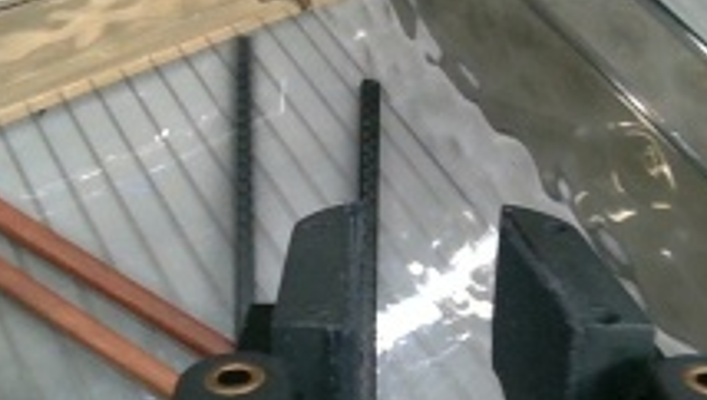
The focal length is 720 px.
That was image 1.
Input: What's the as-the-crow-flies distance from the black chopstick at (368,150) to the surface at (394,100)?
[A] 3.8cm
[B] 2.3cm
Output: [B]
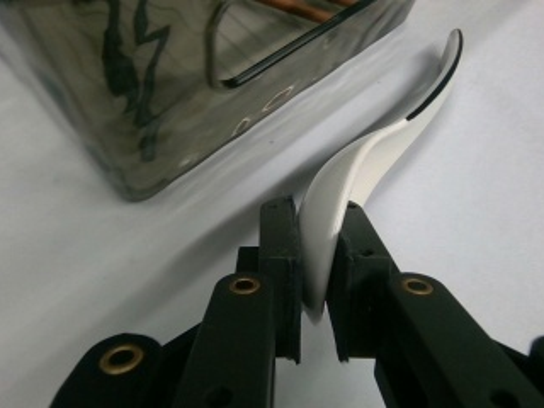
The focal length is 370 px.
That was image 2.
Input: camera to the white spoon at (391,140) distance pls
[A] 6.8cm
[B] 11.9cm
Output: [B]
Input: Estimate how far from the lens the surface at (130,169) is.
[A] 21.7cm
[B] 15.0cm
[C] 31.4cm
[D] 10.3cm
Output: [D]
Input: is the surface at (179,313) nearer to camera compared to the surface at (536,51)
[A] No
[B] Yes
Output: [B]
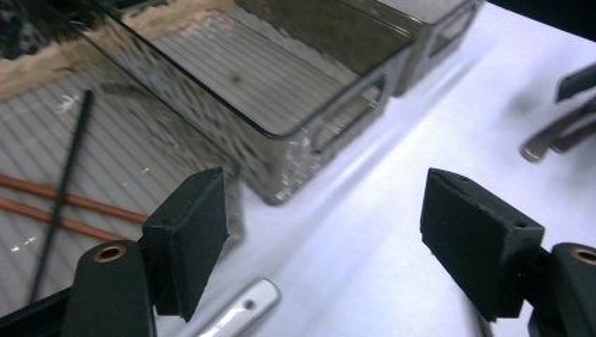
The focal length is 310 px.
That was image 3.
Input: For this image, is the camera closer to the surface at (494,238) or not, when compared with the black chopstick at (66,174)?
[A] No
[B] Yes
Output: [B]
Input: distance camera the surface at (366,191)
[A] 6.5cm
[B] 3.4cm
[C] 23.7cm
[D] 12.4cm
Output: [C]
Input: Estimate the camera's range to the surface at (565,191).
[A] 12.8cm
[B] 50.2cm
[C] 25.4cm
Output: [C]
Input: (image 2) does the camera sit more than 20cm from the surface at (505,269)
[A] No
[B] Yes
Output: [A]
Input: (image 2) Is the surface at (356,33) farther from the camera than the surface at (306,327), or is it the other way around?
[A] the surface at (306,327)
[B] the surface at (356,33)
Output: [B]
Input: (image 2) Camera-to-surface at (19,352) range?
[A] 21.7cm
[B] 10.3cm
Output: [B]
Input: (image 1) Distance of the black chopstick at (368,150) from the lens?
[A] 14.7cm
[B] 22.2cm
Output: [B]
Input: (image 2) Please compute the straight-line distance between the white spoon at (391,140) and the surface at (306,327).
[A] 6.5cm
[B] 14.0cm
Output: [A]
